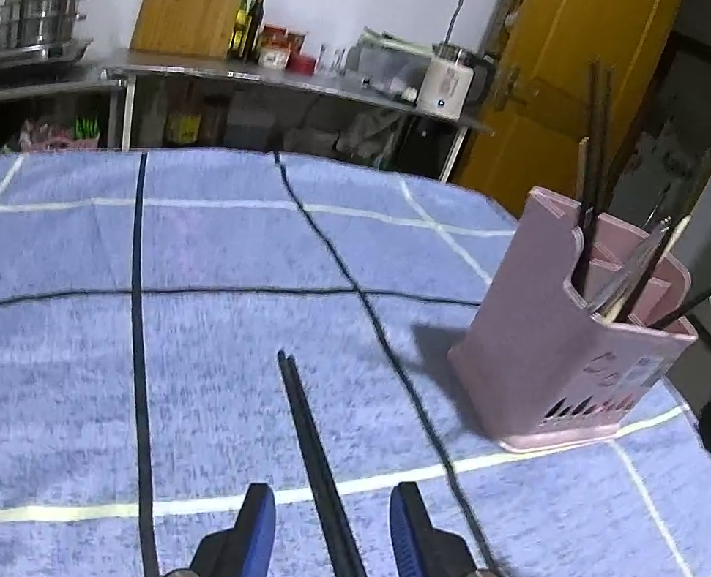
distant one of the spot at pixel (260, 110), the spot at pixel (447, 434): the spot at pixel (260, 110)
distance from the spot at pixel (216, 254) to the spot at pixel (249, 370): 12.6 centimeters
est. distance the spot at pixel (260, 110) to the spot at pixel (127, 254): 128.4 centimeters
foreground pick, the spot at pixel (81, 571) vs the spot at pixel (621, 62): the spot at pixel (81, 571)
camera range to the spot at pixel (249, 370): 25.5 centimeters
real distance the spot at pixel (621, 62) to the spot at pixel (447, 434): 195.5 centimeters
